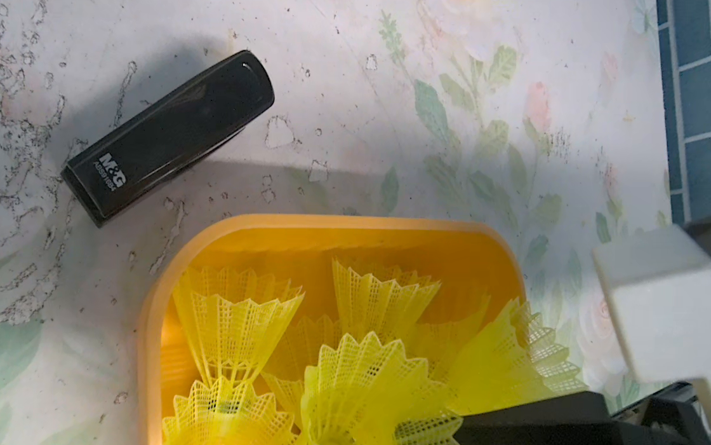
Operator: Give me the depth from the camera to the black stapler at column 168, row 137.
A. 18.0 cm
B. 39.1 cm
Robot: A
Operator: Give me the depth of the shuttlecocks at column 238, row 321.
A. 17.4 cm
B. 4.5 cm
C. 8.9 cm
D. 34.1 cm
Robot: A
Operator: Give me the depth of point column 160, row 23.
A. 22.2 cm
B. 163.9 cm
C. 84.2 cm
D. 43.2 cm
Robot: A
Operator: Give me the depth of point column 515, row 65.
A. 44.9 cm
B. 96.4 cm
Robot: A
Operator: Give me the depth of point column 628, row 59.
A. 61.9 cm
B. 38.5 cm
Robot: A
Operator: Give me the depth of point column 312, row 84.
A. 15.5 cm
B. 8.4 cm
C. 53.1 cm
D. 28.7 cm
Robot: D
